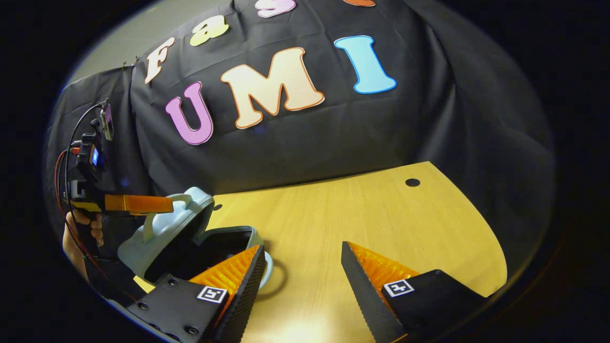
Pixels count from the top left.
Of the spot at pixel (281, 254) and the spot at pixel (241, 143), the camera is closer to the spot at pixel (281, 254).
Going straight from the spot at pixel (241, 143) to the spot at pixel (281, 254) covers 53 cm.
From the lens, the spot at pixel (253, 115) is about 64 cm away.
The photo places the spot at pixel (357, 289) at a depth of 9 cm.
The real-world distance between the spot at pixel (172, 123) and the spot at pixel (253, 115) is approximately 47 cm.
